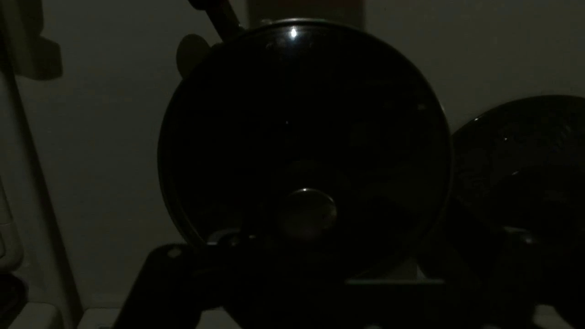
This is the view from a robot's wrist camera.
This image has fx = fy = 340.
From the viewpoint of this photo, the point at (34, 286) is 16.0 inches away.
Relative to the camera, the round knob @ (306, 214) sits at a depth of 6.9 inches.
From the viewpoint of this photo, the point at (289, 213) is 6.8 inches away.
